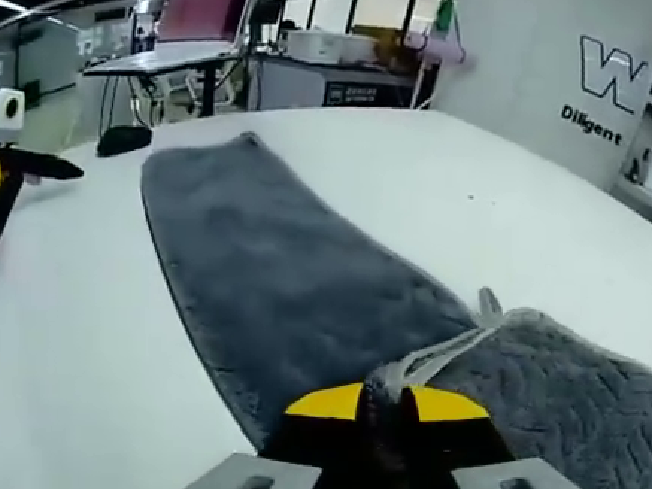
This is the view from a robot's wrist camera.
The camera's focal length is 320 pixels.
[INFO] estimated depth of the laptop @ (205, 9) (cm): 56.8
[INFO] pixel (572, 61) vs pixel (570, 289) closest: pixel (570, 289)
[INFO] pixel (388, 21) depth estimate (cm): 312.6
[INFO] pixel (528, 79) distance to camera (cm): 185.3
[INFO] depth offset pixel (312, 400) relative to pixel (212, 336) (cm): -8.0
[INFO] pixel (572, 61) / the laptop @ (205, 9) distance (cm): 248.5
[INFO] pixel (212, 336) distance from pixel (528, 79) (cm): 270.5
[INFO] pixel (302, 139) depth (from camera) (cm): 51.8
